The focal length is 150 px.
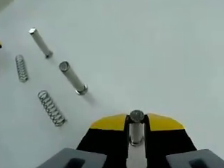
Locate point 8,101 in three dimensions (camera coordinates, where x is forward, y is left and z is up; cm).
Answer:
(21.4, 17.2, -3.9)

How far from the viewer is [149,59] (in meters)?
0.209

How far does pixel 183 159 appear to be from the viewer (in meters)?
0.058

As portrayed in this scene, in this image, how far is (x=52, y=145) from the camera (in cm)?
17.4

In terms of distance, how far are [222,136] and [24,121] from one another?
0.843 feet

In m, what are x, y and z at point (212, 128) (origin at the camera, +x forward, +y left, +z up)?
(0.149, -0.114, -0.060)

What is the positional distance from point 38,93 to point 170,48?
0.208m

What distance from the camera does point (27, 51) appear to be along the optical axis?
259 millimetres

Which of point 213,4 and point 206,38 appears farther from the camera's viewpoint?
point 213,4

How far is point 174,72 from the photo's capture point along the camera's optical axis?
193 millimetres

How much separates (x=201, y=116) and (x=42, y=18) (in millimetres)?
358

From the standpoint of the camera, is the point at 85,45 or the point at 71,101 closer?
the point at 71,101

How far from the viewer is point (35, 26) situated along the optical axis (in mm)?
294

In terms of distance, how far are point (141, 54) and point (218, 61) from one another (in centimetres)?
11.8

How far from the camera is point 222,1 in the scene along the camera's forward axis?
24.9 cm

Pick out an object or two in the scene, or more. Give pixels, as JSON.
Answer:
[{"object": "end pin", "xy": [136, 127]}]

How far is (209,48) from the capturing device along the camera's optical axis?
0.200 m
